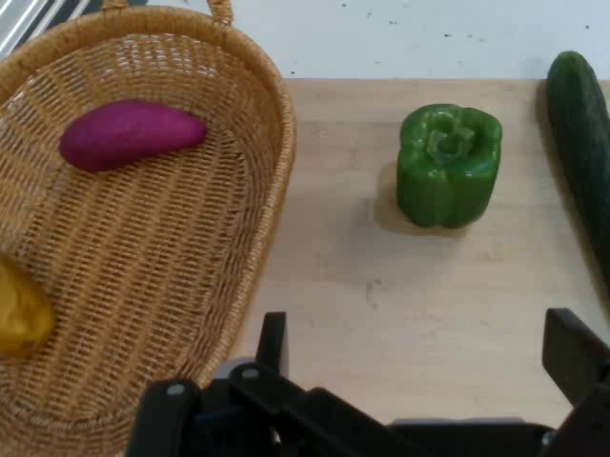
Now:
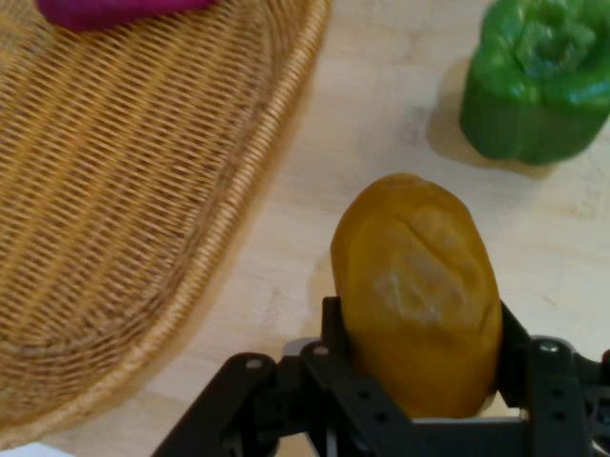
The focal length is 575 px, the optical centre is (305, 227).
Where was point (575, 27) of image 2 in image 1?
[460, 129]
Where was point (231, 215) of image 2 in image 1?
[252, 278]
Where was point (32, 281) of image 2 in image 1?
[78, 368]
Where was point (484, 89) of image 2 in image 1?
[411, 176]
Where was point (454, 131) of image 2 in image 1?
[393, 211]
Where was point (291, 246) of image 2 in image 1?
[287, 308]
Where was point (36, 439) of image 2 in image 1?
out of view
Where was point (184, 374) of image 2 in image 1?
hidden
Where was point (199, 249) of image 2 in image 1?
[232, 305]
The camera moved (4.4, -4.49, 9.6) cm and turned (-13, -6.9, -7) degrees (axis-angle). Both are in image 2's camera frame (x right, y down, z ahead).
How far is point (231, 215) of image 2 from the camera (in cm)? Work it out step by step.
Same point in image 1: (252, 278)
Lens distortion: small
Corrected for the turn = (252, 278) rotated by (13, 6.9, 7) degrees = (324, 144)
Disparity in x = 324 - 231 = 93 px
Pixels from centre = 324 - 305 = 19 px
Depth = (focal length * move right - pixels from centre * move ahead) / disparity = (575 * 4.4 - 19 * 9.6) / 93 = (2530 - 182.4) / 93 = 2347.6 / 93 = 25.2 cm
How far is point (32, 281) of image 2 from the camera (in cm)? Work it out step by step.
Same point in image 1: (78, 368)
Lens distortion: small
Corrected for the turn = (78, 368) rotated by (13, 6.9, 7) degrees = (152, 210)
Disparity in x = 152 - 32 = 120 px
Pixels from centre = 152 - 305 = -153 px
Depth = (focal length * move right - pixels from centre * move ahead) / disparity = (575 * 4.4 - (-153) * 9.6) / 120 = (2530 - (-1468.8)) / 120 = 3998.8 / 120 = 33.3 cm
